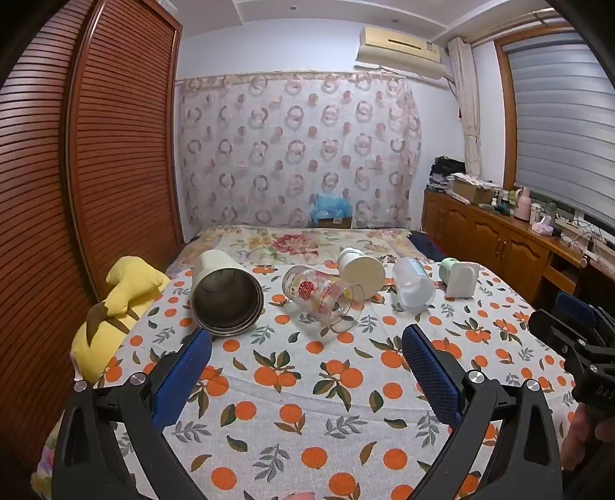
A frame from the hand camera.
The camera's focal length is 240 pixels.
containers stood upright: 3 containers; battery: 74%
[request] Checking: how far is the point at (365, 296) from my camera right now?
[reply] approximately 356 mm
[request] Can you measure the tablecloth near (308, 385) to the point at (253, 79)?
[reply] approximately 2364 mm
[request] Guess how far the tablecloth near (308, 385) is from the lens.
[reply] approximately 216 mm
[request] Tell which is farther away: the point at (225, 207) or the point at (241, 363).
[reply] the point at (225, 207)
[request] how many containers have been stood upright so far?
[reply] 3 containers
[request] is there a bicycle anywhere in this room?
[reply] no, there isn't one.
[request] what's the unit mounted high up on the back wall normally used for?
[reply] it's an air conditioner, used for cooling or heating the room.
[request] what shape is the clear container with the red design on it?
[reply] it's a cylinder, like a round jar or cup lying on its side.
